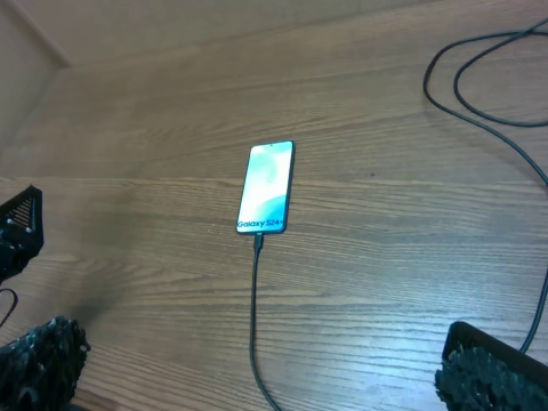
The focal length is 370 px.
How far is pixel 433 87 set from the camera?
0.55 m

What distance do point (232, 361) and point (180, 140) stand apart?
41.6 centimetres

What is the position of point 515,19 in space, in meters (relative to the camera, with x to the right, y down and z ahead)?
(0.363, -0.279, 0.558)

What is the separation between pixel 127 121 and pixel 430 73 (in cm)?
60.4

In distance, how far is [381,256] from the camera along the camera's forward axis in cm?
45.1

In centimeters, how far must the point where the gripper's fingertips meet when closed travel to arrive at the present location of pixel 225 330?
40.5

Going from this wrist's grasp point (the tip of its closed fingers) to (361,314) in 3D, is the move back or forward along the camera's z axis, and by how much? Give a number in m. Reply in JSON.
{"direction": "forward", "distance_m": 0.331}

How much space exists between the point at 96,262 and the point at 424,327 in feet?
1.68

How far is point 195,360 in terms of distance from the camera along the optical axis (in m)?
0.47

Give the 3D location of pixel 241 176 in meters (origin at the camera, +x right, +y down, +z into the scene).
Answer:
(-0.053, -0.047, 0.597)

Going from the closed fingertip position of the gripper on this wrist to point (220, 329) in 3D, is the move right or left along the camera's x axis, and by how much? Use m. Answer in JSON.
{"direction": "left", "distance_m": 0.067}

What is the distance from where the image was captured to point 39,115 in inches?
38.00

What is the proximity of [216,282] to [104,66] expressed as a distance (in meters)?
0.76

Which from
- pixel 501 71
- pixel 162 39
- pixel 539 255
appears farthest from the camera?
pixel 162 39

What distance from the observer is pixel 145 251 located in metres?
0.59

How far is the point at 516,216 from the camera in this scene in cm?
41.9

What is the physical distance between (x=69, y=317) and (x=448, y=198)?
58.6 cm

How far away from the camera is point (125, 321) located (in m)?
0.54

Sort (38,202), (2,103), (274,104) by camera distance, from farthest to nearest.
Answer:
(2,103) > (274,104) > (38,202)

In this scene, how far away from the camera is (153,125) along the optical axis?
75.3 centimetres

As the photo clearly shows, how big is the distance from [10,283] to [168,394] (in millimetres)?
425

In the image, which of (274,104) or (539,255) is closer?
(539,255)

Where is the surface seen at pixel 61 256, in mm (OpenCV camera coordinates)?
(-386, 92, 658)

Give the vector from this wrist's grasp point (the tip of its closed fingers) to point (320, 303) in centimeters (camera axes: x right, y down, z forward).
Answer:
(5.8, 8.4, 35.5)

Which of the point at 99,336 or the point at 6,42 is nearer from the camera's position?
the point at 99,336

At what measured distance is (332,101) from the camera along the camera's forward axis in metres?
0.61

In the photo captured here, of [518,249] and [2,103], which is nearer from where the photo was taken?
[518,249]
